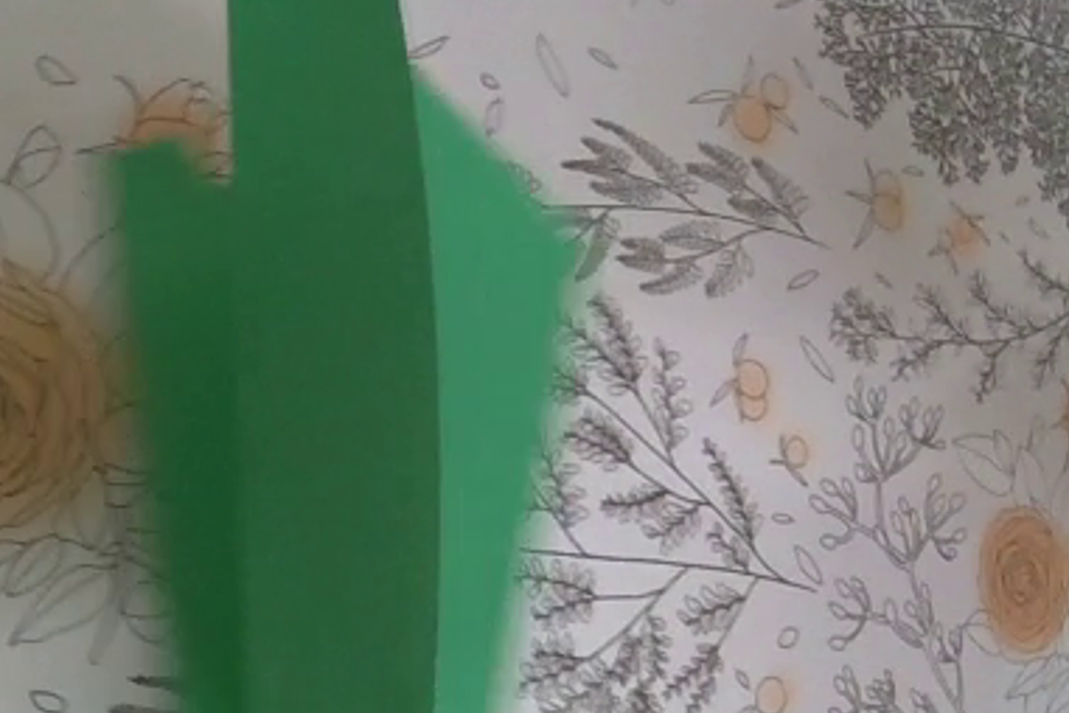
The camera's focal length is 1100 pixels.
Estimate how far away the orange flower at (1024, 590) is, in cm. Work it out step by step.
Real span ≈ 3.8 cm
Opposite edges: (1024, 509), (1024, 655)
Span in the image = 655 − 509 = 146 px
Distance from the camera = focal length × real span ÷ span in the image = 1100 × 3.8 ÷ 146 = 28.6 cm
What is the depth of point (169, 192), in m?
0.181
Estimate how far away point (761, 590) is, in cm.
23.9
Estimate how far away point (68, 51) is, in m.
0.174
